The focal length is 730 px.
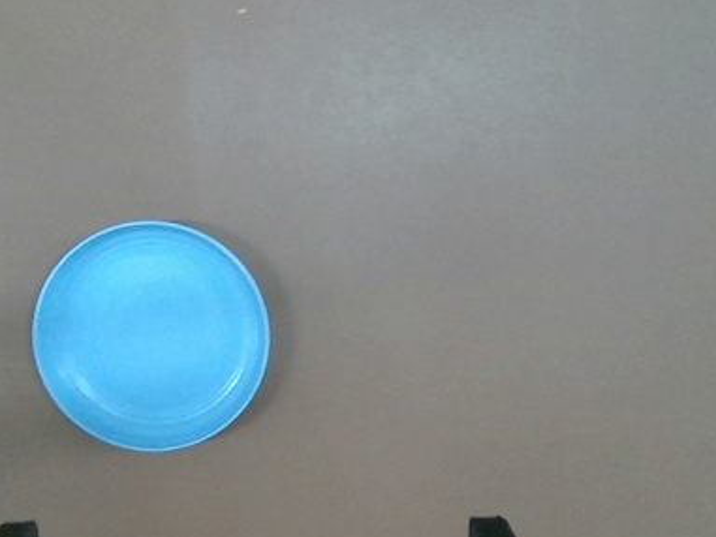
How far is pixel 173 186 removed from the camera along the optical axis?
1.996 feet

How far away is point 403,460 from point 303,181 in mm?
267

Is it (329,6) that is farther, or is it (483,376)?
(483,376)

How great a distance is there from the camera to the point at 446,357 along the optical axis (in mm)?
654

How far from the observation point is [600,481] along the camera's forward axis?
0.685 metres

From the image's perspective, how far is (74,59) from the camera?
23.08 inches

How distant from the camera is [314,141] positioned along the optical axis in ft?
2.022

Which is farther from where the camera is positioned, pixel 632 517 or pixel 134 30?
pixel 632 517

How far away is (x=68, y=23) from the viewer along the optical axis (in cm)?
58.2

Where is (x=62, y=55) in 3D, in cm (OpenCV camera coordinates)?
(-24.5, -17.7, 58.5)

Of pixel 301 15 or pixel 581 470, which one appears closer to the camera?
pixel 301 15

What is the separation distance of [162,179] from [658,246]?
437 mm

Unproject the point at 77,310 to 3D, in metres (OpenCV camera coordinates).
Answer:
(-0.239, 0.036, 0.603)

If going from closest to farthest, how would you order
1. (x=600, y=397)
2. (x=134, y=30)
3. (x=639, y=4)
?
(x=134, y=30)
(x=639, y=4)
(x=600, y=397)

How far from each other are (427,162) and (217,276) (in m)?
0.205

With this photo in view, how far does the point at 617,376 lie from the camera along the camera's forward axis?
673mm

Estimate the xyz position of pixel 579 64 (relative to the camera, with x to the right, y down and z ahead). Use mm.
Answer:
(187, -173, 631)

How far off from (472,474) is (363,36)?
0.399 metres

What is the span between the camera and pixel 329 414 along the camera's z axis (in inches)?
25.58

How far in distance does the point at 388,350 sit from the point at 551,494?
0.678 feet

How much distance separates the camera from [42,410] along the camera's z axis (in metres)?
0.622

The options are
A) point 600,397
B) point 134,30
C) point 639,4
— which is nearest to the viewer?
point 134,30

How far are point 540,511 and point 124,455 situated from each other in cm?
38.3
